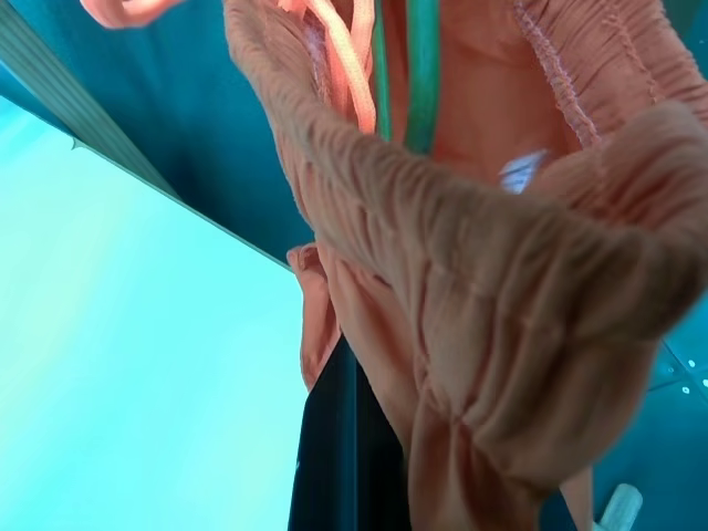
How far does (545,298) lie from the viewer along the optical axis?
64mm

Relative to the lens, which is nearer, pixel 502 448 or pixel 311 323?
pixel 502 448

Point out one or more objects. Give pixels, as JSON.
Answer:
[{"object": "green wire", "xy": [420, 68]}]

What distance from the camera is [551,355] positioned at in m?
0.06

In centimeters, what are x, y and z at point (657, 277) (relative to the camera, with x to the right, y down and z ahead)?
(4.5, 0.2, 6.3)

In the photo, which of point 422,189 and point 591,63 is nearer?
point 422,189

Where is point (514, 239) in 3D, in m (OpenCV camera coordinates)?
(0.025, -0.004, 0.065)

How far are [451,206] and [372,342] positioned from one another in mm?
25

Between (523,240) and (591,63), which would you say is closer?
(523,240)

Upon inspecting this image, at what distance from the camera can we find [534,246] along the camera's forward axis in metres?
0.06

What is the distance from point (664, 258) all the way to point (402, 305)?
0.04m

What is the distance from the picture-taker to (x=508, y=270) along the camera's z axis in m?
0.07

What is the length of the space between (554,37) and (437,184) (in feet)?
0.21

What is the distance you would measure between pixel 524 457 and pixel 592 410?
1.3 cm

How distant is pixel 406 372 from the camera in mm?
72

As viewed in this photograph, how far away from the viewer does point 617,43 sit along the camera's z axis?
0.09 m

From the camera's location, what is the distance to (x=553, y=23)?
0.335 feet

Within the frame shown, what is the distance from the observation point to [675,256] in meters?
0.06
